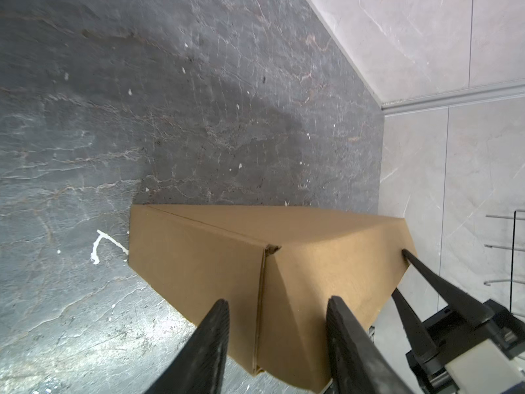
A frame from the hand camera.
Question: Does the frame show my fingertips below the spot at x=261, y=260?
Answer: yes

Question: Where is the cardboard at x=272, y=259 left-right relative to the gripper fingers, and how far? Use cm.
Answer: left by 0.2

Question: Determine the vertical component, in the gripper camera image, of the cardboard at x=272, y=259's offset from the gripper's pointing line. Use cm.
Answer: up by 2.5

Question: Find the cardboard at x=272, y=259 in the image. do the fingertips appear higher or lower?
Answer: lower

